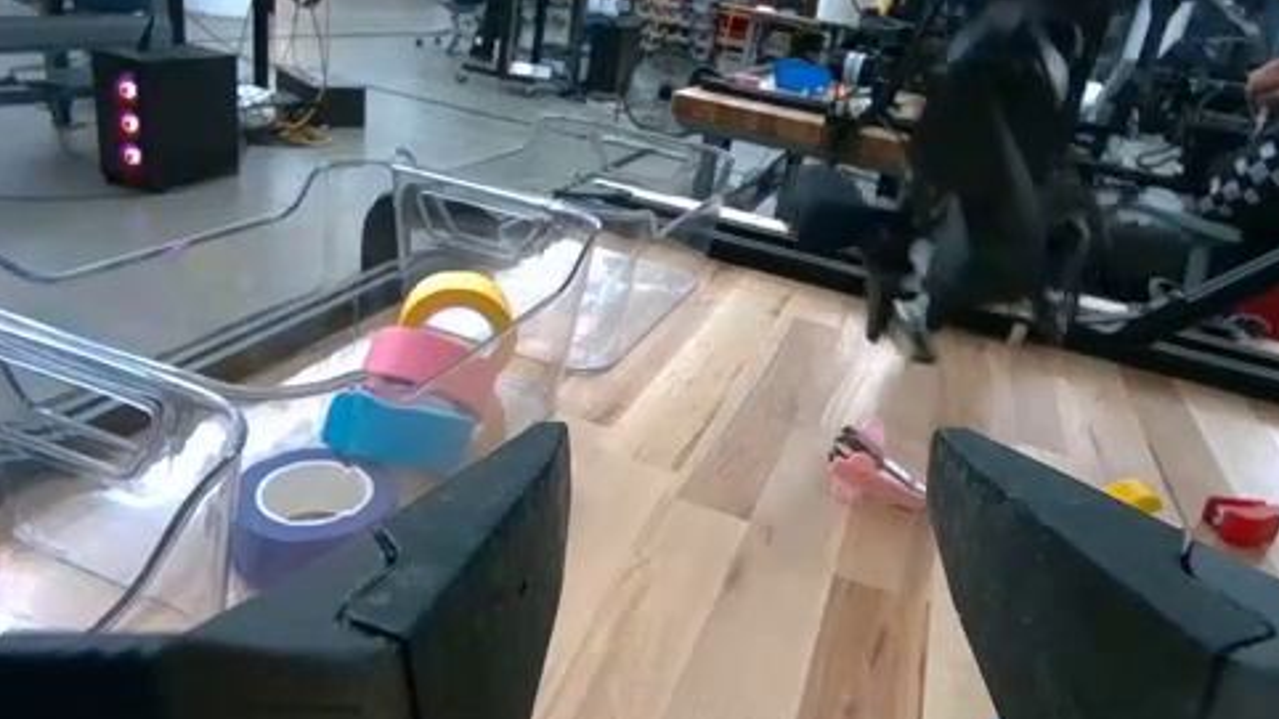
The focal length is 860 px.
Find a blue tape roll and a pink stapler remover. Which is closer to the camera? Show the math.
Blue tape roll: at (314, 497), depth: about 33.3 cm
Pink stapler remover: at (869, 473), depth: about 45.8 cm
Depths: 33.3 < 45.8
Answer: blue tape roll
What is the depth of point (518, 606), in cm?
8.3
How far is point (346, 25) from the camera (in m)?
4.893
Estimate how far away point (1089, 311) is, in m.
0.753
